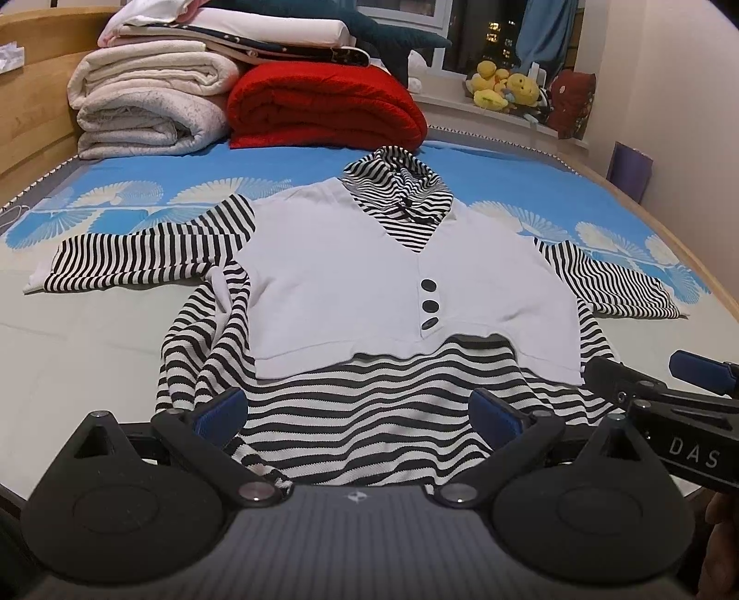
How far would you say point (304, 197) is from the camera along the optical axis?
2.005ft

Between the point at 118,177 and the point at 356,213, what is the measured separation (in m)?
0.670

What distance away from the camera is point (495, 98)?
1260 millimetres

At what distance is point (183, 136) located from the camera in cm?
81.3

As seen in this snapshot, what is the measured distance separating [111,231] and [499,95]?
62.34 inches

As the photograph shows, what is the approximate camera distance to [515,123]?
131.3 centimetres

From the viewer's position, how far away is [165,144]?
32.02 inches

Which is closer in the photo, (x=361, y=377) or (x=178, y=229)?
(x=361, y=377)

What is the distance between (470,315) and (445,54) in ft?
7.310

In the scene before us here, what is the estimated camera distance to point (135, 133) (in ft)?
2.578

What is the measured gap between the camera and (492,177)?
0.901m

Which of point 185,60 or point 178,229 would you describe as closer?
point 178,229

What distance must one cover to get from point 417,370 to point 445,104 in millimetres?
1388

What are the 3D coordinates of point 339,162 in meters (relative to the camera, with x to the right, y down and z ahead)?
(-0.053, -0.373, 0.824)

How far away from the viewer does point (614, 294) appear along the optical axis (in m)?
0.509

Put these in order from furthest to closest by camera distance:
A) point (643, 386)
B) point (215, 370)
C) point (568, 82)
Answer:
point (568, 82) > point (215, 370) > point (643, 386)

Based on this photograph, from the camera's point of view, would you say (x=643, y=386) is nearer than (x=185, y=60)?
Yes

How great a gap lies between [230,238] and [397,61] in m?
0.924

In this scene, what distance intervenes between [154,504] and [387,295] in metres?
0.387

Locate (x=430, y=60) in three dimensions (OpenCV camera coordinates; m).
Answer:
(0.472, -1.651, 1.818)

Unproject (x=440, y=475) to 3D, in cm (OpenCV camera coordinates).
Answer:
(6.6, 13.7, 25.3)

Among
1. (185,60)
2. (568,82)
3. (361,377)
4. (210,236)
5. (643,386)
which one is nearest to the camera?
(643,386)

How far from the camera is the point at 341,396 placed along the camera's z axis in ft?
0.996
